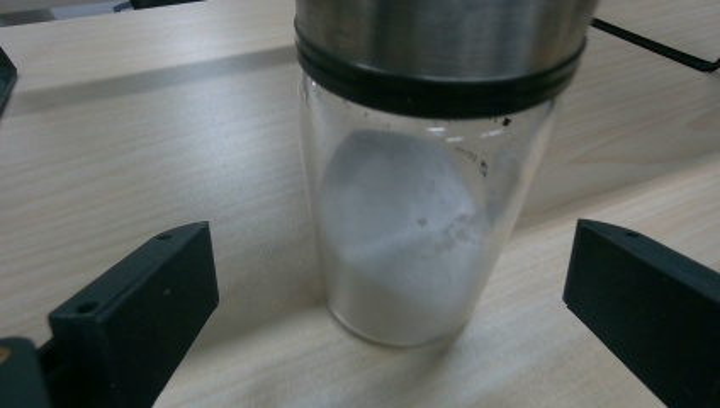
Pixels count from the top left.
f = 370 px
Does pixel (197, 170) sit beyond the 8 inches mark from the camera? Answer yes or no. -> no
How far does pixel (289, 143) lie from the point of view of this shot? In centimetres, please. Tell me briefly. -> In camera coordinates, pixel (289, 143) has a depth of 18.0 centimetres.
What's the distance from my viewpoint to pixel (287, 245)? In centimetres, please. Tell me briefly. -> The distance from the camera to pixel (287, 245) is 13.7 centimetres.
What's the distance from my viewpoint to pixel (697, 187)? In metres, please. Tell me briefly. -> The distance from the camera to pixel (697, 187) is 0.160 metres.
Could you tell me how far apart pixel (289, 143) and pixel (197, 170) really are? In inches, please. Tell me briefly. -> The vector from pixel (289, 143) to pixel (197, 170) has a length of 1.7 inches.
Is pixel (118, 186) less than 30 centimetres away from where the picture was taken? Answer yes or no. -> yes
